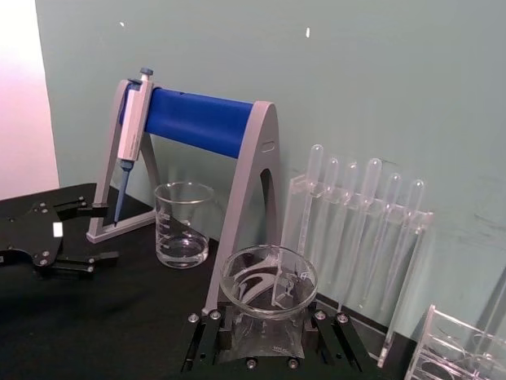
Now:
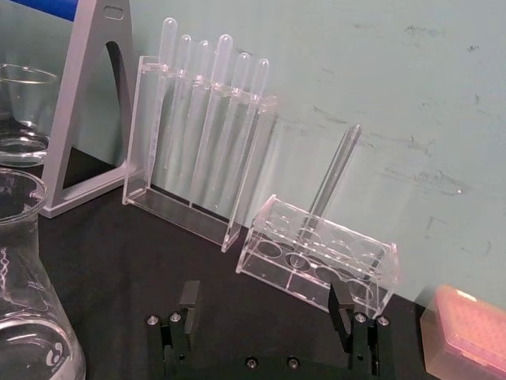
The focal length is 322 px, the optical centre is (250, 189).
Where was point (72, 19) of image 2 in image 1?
[235, 157]
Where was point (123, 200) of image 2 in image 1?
[272, 302]
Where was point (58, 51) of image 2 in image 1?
[209, 165]
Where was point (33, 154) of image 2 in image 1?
[192, 256]
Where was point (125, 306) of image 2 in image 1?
out of view
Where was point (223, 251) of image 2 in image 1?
[380, 366]
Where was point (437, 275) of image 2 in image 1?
out of view
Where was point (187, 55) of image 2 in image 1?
[334, 176]
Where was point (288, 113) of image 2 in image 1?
[442, 221]
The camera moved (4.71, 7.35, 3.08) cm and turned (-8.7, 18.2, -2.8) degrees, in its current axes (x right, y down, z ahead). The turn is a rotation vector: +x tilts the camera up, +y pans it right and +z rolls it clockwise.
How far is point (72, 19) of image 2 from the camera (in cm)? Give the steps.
Same point in image 1: (235, 157)
Lens distortion: small
Without the rotation = (235, 157) rotated by (8.7, -18.2, 2.8) degrees = (128, 99)
Disparity in y = 99 - 19 = 80 px
Pixels from centre = 99 - 189 = -90 px
Depth = (focal length × move down - pixels from centre × move ahead) / disparity = (322 × 7.35 - (-90) × 3.08) / 80 = (2366.7 - (-277.2)) / 80 = 2643.9 / 80 = 33.0 cm
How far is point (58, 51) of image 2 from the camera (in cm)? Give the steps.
Same point in image 1: (209, 165)
Lens distortion: small
Without the rotation = (209, 165) rotated by (8.7, -18.2, 2.8) degrees = (97, 105)
Disparity in y = 105 - 51 = 54 px
Pixels from centre = 105 - 189 = -84 px
Depth = (focal length × move down - pixels from centre × move ahead) / disparity = (322 × 7.35 - (-84) × 3.08) / 54 = (2366.7 - (-258.72)) / 54 = 2625.42 / 54 = 48.6 cm
